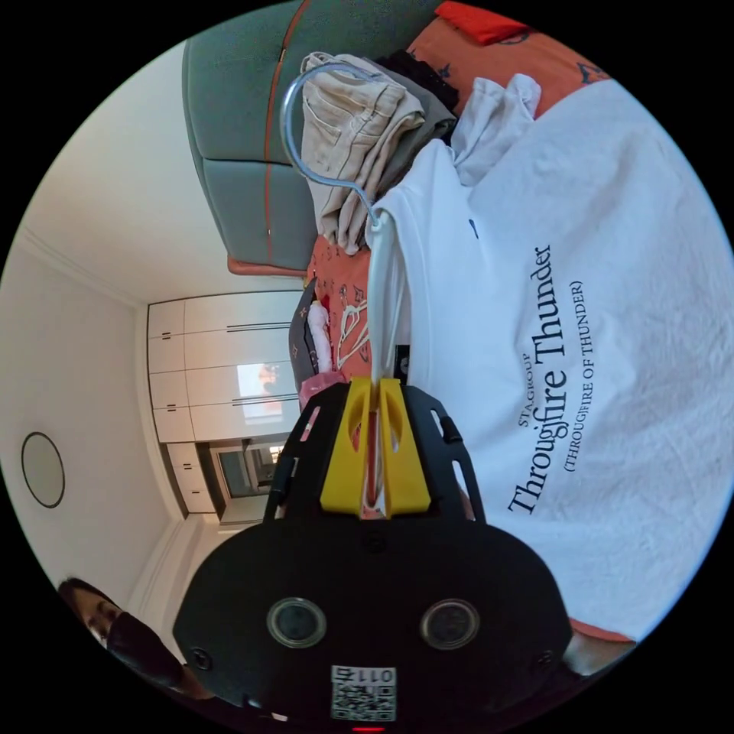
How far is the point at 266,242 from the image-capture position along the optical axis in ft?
3.44

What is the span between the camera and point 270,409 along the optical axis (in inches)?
91.99

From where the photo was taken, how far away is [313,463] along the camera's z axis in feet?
0.23

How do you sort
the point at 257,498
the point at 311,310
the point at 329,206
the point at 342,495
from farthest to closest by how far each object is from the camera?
the point at 257,498
the point at 311,310
the point at 329,206
the point at 342,495

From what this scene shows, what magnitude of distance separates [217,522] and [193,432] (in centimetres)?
129.6

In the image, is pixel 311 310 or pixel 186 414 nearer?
pixel 311 310

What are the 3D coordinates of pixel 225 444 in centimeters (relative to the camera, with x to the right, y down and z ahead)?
(-195.2, 95.0, 247.7)

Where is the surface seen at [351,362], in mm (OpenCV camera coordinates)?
(-54, -39, 673)

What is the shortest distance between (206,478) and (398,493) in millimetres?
3201

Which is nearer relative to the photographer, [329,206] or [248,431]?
[329,206]

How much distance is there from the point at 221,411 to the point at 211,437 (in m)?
0.35

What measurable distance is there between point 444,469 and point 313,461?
4.6 centimetres

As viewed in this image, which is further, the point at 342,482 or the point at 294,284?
the point at 294,284

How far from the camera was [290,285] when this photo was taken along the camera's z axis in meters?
2.26

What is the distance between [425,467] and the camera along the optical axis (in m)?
0.07

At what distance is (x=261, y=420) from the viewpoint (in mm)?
2309

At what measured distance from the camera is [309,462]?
7.0cm

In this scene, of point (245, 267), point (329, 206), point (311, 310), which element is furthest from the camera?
point (245, 267)

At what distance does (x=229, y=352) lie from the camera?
2125 millimetres

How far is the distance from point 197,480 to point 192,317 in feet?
6.48

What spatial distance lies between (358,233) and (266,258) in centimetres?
117.6

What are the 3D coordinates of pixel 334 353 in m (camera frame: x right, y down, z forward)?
(-0.145, -0.089, 0.909)

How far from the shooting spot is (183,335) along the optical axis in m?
1.90
